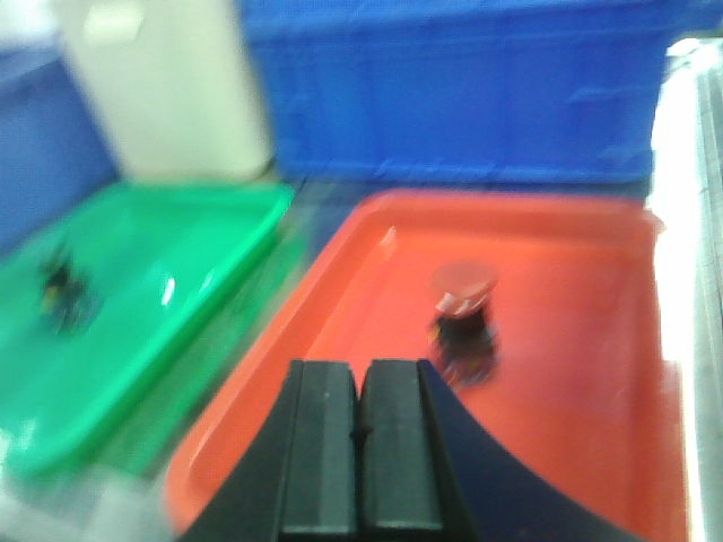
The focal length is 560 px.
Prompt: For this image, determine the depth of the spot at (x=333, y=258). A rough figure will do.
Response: It's 46 centimeters away.

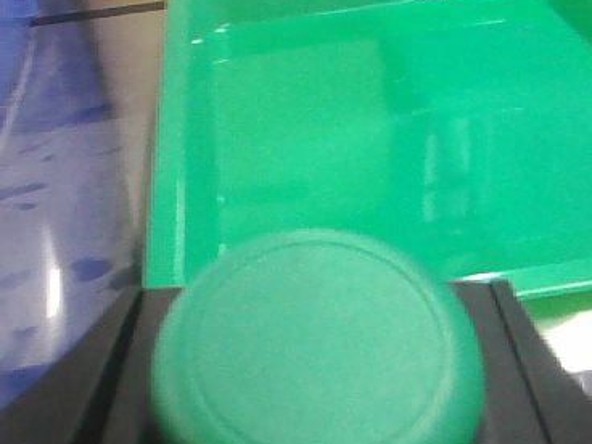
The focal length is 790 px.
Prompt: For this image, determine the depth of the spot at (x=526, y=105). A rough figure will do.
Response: It's 40 centimeters away.

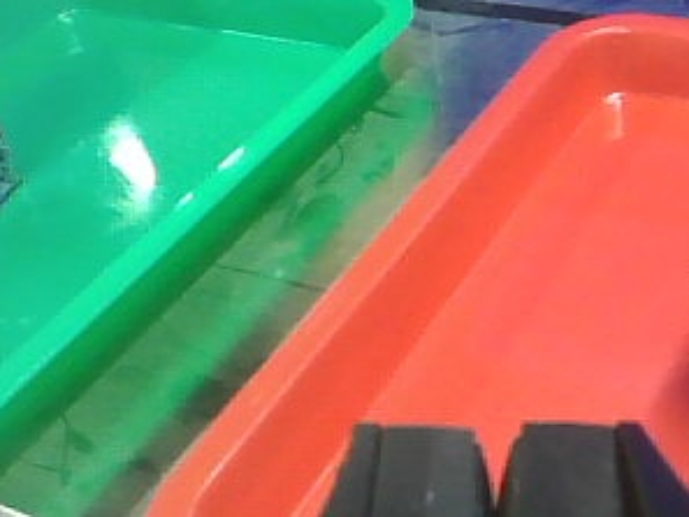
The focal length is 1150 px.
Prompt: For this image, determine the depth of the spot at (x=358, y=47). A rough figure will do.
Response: It's 52 centimeters away.

